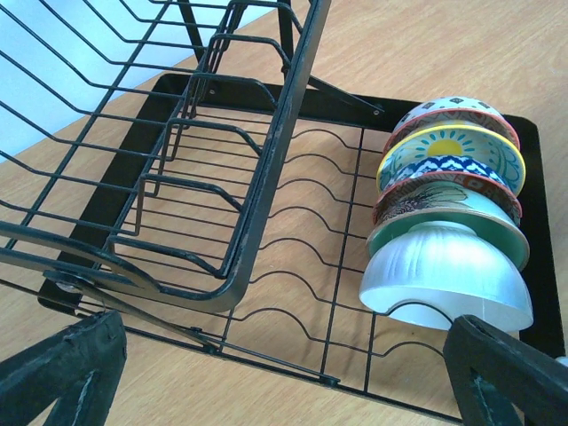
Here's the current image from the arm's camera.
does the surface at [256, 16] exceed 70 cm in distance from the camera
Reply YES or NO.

NO

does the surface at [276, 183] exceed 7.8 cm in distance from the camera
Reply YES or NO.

YES

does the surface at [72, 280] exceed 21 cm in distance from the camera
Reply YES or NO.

NO

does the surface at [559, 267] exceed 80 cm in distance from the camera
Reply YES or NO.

NO

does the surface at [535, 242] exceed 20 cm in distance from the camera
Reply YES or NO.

YES

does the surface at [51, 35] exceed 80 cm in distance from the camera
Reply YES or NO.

NO

